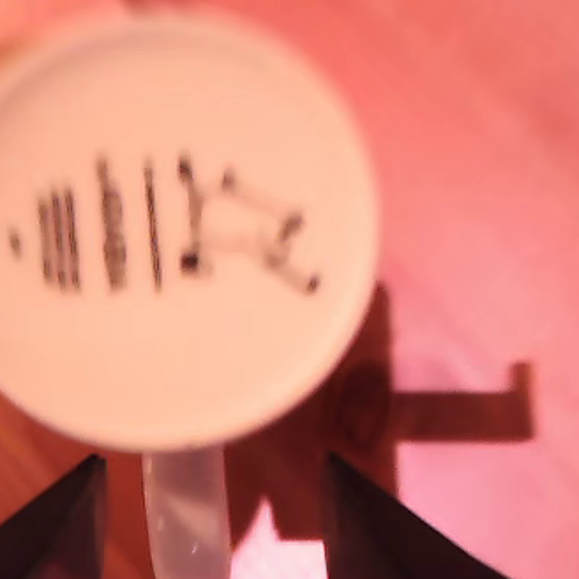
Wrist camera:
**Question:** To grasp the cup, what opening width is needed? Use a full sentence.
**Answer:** A gripper closing on the cup needs an opening of about 7.0 cm.

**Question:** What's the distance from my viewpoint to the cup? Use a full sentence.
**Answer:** The cup lies at roughly 12.9 cm from the camera.

